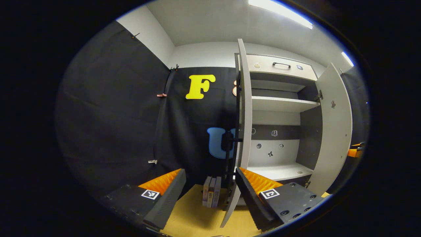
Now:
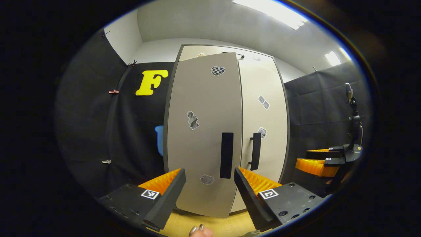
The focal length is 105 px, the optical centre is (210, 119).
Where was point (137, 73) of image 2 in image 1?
[182, 77]
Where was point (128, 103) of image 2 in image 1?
[178, 106]
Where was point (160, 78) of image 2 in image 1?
[208, 82]
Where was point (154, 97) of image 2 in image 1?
[205, 101]
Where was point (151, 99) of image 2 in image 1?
[202, 103]
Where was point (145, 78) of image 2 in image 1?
[193, 83]
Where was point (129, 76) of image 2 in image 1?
[175, 80]
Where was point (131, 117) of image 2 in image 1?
[181, 120]
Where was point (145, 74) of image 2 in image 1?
[193, 79]
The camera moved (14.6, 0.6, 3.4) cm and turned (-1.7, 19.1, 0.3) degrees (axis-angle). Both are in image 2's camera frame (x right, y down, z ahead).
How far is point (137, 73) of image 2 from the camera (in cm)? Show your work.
Same point in image 1: (182, 77)
Lens distortion: too large to triangulate
Depth ≈ 74.2 cm
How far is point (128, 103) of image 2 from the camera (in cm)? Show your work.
Same point in image 1: (178, 106)
Lens distortion: too large to triangulate
Depth ≈ 70.2 cm
